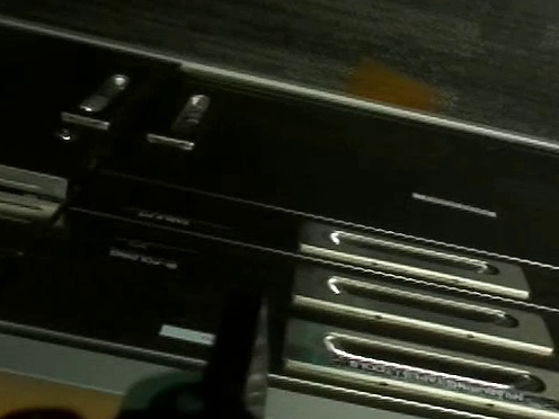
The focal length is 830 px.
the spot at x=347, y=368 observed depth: 0.54 m
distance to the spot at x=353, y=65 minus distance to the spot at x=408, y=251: 0.53 m
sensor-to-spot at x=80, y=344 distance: 0.51 m
